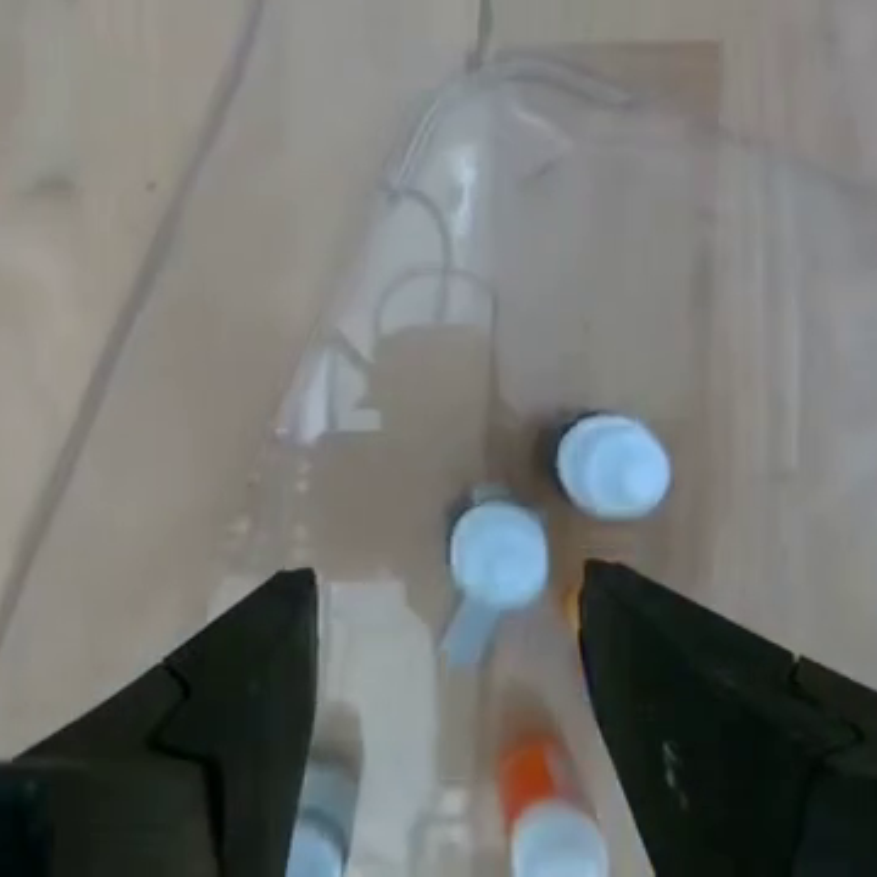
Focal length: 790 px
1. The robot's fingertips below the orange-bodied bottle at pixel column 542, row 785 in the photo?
no
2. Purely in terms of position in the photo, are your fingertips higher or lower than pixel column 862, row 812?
higher
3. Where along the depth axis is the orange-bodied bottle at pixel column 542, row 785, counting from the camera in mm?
159mm
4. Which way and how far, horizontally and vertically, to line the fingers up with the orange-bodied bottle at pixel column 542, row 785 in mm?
25mm right, 63mm down
